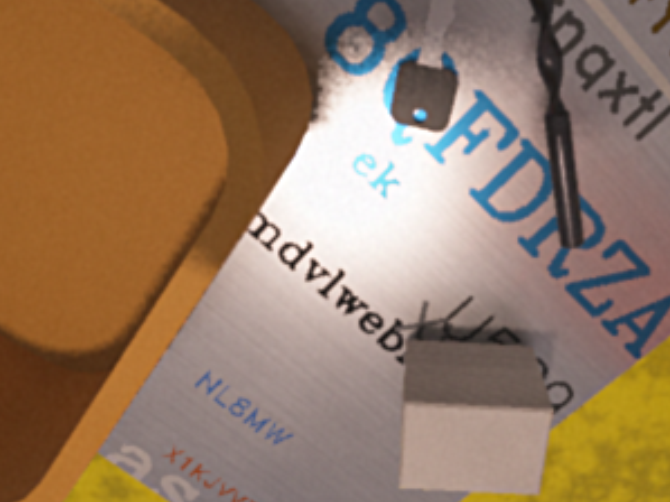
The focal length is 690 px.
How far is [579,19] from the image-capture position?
0.200 m

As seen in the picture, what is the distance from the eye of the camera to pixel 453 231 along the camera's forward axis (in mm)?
228

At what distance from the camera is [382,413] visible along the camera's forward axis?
25.6 cm

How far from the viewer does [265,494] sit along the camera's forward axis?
27.5 cm

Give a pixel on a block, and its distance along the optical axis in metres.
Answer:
(473,417), 0.204 metres

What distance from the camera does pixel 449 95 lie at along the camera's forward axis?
20.9 cm

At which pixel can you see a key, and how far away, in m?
[429,75], 0.208 m
